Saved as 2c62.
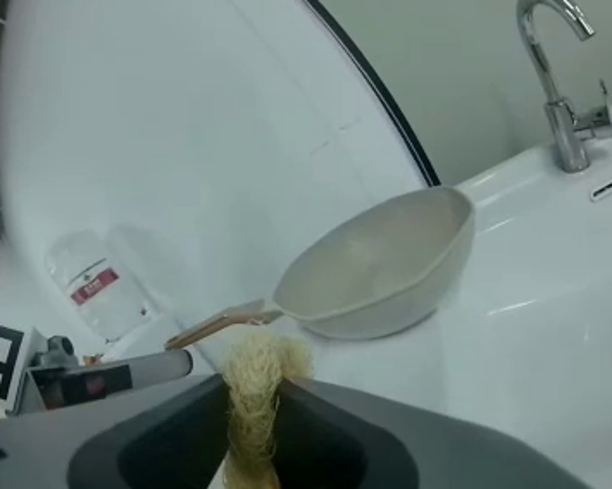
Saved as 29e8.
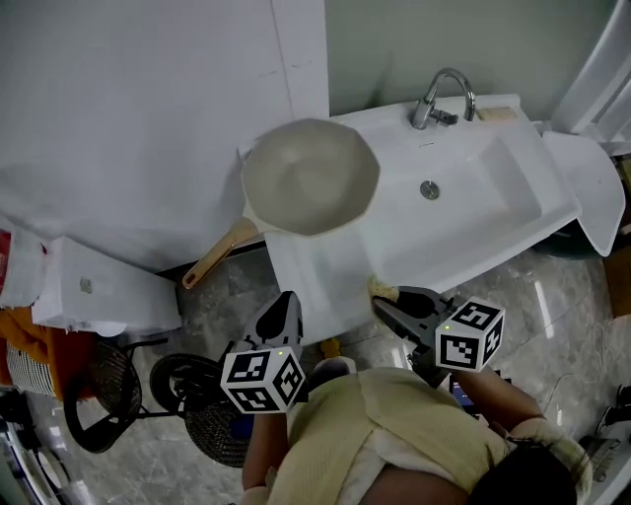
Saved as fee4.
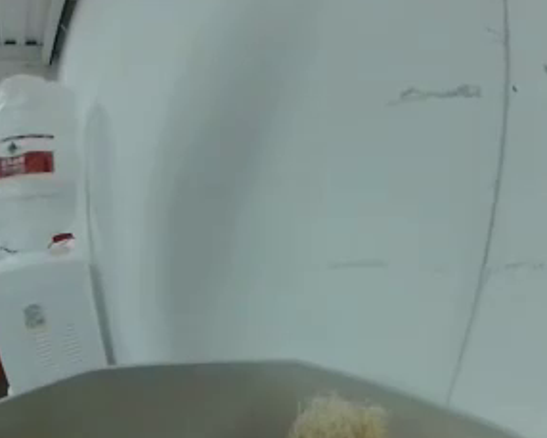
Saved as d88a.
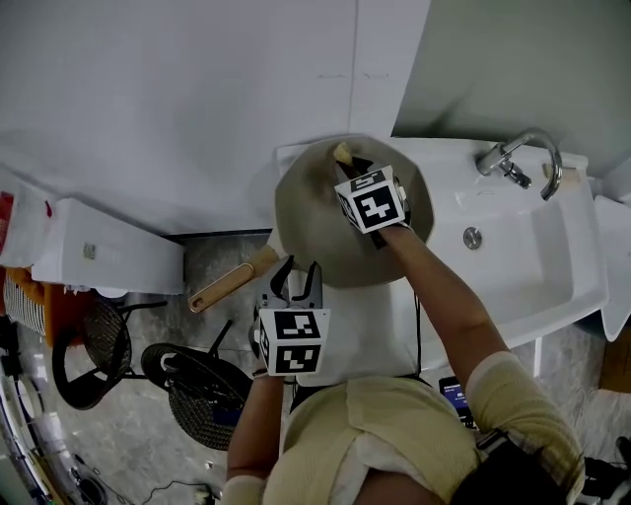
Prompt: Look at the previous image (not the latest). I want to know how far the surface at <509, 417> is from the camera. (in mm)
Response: around 86 mm

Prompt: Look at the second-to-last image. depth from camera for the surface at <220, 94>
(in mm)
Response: around 276 mm

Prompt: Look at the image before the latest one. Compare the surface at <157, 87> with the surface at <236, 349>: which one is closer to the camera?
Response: the surface at <236, 349>

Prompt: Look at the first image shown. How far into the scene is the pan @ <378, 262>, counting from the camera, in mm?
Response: around 481 mm

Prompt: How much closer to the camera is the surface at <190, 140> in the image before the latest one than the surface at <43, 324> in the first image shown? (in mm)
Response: 1372 mm

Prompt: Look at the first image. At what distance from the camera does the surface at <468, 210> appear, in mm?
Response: around 306 mm

